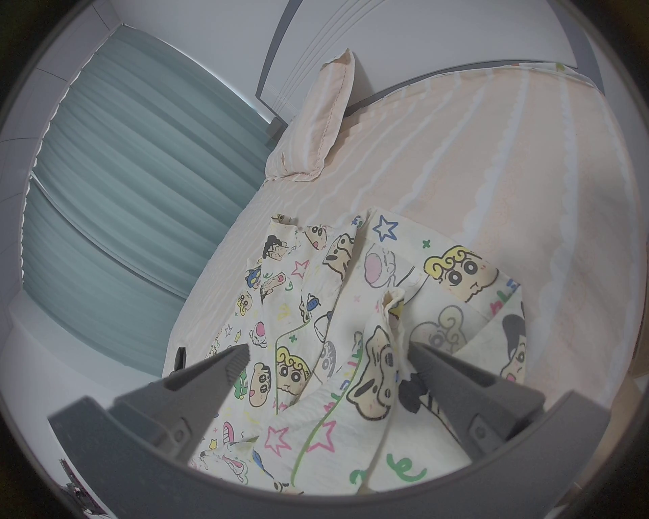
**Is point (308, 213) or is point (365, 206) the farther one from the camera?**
point (308, 213)

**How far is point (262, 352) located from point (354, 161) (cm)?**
36.7 cm

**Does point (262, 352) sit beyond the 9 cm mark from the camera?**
yep

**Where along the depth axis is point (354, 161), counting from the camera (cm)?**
32.0 cm

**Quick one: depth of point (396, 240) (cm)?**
14.6 cm

